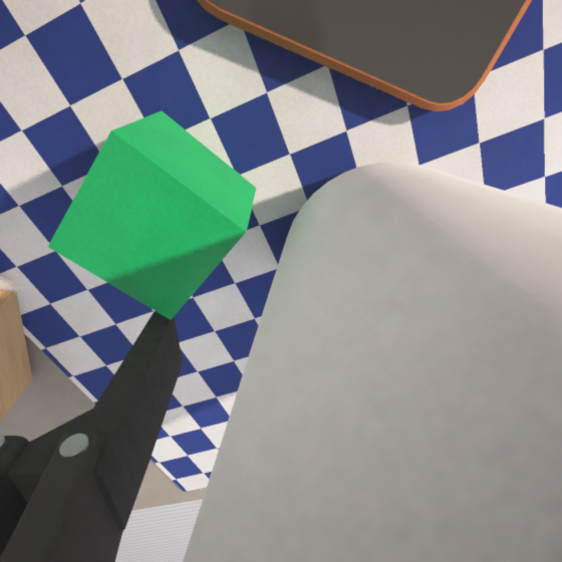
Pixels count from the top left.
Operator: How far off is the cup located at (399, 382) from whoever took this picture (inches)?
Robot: ~1.0 in
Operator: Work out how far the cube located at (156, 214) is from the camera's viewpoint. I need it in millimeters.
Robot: ~79 mm
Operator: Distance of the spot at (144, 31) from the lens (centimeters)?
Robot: ~8.9 cm
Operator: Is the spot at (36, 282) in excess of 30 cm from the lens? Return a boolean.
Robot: false
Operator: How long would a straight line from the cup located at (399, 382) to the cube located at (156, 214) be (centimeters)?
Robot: ~6.8 cm
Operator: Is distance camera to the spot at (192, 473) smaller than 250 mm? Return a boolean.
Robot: true
